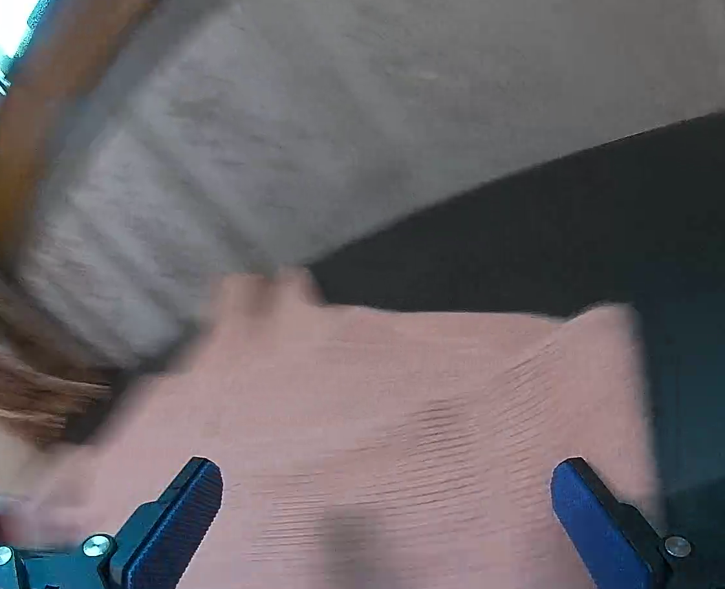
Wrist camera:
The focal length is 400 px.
(1) Need to know if the dark bench at (710, 225) is further from the camera than pixel (478, 63). Reply YES or NO.
Solution: NO
(2) Which one is more distant from the lens: pixel (197, 309) or the sweater at (387, 406)? Answer in a sentence.
Solution: In terms of distance to the camera, between pixel (197, 309) and the sweater at (387, 406) the larger belongs to pixel (197, 309).
(3) I want to know how far pixel (538, 33) is from the camera. A rough figure will do. Answer in a sentence.
Solution: The z-distance from the camera to pixel (538, 33) is 0.21 metres.
(4) What depth does the camera see pixel (213, 127) at? A rough figure will do. Answer in a sentence.
Solution: Seen from the camera, pixel (213, 127) lies at a depth of 0.33 metres.
(5) Who's closer to the camera, pixel (674, 169) or pixel (533, 428)? Answer in a sentence.
Solution: Pixel (674, 169) and pixel (533, 428) differ in depth, and the closer of them is pixel (533, 428).
(6) How far away does pixel (157, 33) sit from the point where this was shot? A rough figure will do. Answer in a sentence.
Solution: The range from the camera to pixel (157, 33) is 0.26 metres.
(7) Next, the distance between pixel (213, 127) and the sweater at (387, 406). A rough figure will do. Answer in a sentence.
Solution: Measured in 3D, the distance from pixel (213, 127) to the sweater at (387, 406) is 0.29 metres.
